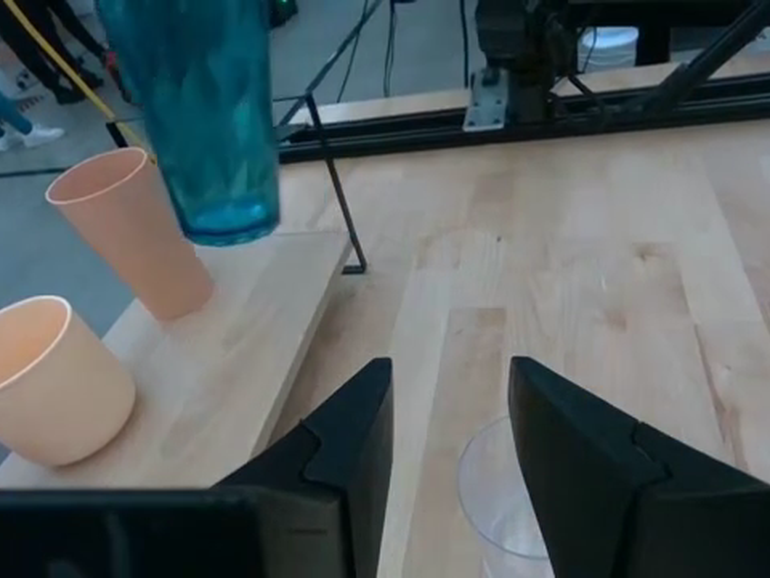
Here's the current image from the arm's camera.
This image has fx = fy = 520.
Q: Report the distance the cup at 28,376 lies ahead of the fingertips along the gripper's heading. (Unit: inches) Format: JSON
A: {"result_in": 6.4}
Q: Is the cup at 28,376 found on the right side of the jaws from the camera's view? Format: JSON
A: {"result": false}
